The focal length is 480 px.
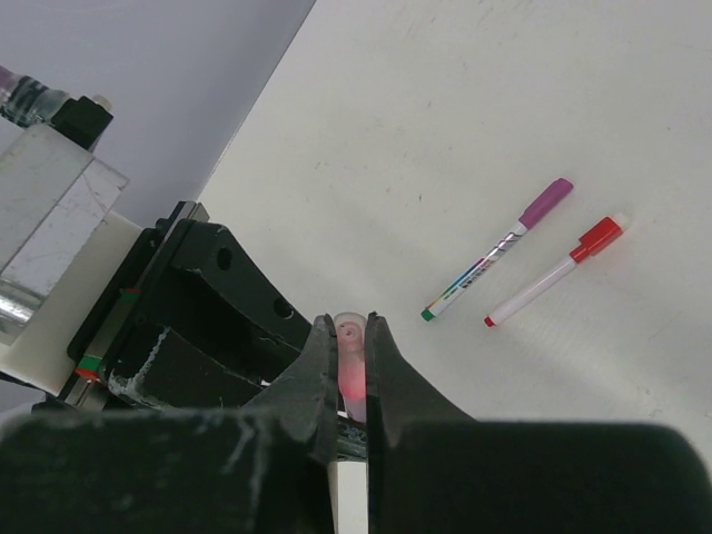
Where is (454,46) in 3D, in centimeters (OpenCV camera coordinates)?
(8.7, -19.5, 42.3)

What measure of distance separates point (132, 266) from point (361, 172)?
0.31m

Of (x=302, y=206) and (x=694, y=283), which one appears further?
(x=302, y=206)

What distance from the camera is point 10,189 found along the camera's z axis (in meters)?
0.10

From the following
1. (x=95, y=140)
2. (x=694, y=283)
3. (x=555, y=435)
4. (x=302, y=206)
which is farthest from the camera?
(x=302, y=206)

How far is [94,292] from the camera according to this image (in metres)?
0.15

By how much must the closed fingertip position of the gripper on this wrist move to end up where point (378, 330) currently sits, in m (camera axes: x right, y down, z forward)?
(0.006, -0.002, -0.023)

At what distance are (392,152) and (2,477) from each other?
1.373 ft

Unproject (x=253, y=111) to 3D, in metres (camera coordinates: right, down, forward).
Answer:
(-0.121, -0.183, 0.567)

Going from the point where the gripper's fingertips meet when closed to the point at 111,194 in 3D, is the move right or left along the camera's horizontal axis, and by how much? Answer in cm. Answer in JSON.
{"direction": "left", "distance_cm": 5.7}

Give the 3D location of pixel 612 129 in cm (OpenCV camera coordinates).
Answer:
(17.5, -9.4, 32.6)

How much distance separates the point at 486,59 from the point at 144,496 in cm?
43.2

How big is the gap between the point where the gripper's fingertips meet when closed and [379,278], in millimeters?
253

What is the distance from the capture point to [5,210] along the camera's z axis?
0.10m

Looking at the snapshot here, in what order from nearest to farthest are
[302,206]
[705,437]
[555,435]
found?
[555,435]
[705,437]
[302,206]

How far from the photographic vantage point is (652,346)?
0.28 m

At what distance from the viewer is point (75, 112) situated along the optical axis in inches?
4.51

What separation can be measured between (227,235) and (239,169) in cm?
41.2

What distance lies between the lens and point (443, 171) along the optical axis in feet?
1.29

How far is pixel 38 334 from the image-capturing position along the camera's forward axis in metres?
0.13

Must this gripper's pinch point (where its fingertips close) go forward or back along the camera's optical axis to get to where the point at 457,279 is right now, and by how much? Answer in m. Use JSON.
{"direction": "forward", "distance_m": 0.203}

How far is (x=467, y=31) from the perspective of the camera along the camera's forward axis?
41.9 cm

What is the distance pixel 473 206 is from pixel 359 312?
126 millimetres

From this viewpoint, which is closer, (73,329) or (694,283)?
(73,329)

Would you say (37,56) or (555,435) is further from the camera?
(37,56)

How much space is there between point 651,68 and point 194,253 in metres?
0.33

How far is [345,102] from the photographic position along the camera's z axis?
1.583ft
